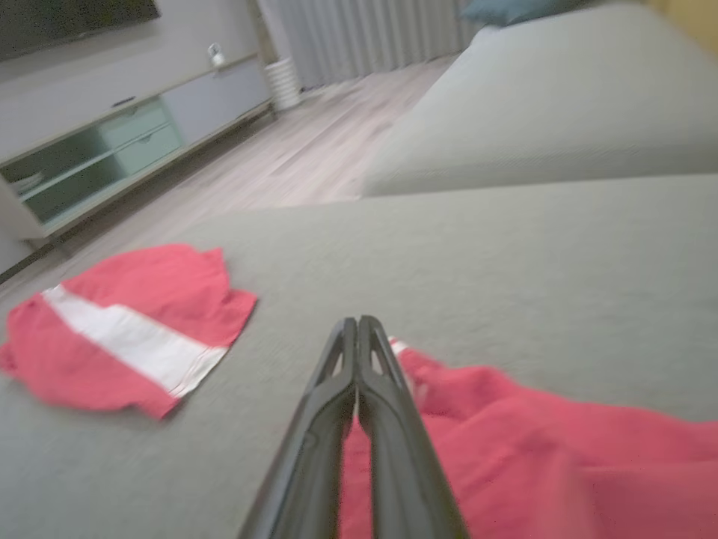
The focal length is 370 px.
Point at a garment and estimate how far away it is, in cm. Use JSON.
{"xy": [122, 335], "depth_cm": 29.3}
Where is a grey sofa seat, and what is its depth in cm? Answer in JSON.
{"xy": [633, 289], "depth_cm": 20.1}
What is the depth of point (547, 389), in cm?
17.2
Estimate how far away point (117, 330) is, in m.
0.296
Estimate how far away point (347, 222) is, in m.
0.380
